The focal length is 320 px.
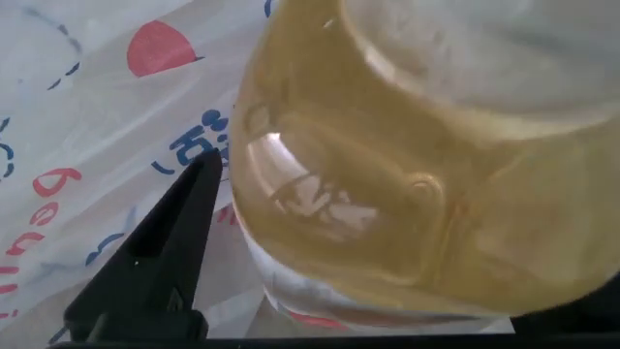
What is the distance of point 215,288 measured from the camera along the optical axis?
0.186 m

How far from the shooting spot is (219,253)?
19.3cm

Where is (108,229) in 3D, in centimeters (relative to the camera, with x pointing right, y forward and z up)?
(-8.5, 13.2, -2.5)

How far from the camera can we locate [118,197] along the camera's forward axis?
0.437 feet

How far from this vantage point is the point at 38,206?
0.122 meters

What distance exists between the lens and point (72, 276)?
5.29 inches

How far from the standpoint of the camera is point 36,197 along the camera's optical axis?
122mm

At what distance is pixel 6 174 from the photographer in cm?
11.6

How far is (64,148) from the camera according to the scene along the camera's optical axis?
12.3 centimetres

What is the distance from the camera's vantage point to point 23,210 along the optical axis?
0.395 feet
